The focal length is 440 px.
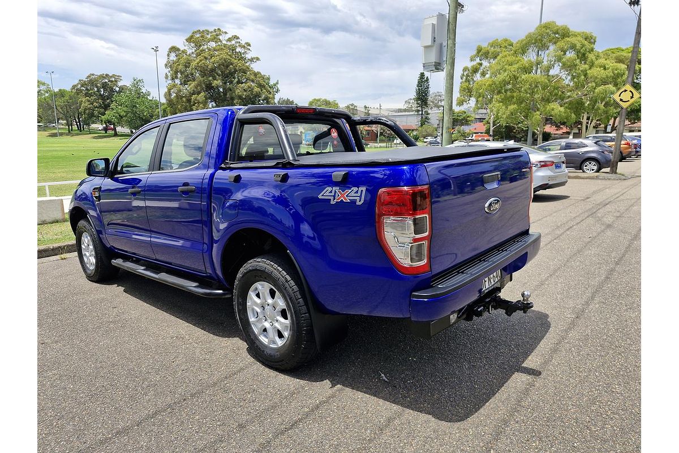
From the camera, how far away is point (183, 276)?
170 inches

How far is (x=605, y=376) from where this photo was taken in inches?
122

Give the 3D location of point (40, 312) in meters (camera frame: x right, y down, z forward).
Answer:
(-3.16, 0.91, 4.66)

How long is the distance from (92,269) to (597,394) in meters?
5.56

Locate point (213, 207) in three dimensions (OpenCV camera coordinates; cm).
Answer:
(-103, -15, 359)

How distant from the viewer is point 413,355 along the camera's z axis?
138 inches

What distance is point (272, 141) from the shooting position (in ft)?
12.9

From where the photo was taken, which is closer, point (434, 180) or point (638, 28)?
point (434, 180)

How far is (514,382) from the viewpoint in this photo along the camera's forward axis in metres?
3.06

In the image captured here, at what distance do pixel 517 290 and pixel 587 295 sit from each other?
0.68 m

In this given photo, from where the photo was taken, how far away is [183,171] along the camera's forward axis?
3979mm

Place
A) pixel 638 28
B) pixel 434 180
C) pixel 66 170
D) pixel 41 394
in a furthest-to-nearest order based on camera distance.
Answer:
pixel 66 170
pixel 638 28
pixel 41 394
pixel 434 180

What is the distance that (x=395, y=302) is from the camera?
269 cm

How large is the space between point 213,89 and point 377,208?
167 ft

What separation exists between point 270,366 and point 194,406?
0.63 metres

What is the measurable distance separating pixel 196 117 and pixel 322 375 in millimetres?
2599

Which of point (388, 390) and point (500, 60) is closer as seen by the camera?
point (388, 390)

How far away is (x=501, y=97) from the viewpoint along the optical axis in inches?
1141

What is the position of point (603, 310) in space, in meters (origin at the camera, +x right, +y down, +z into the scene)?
(2.55, 0.81, 4.25)

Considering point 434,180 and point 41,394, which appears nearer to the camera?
point 434,180

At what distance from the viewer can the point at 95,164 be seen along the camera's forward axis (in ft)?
16.7

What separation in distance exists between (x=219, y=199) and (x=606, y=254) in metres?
5.41

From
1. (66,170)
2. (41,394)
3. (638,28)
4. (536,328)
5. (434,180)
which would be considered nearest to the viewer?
(434,180)
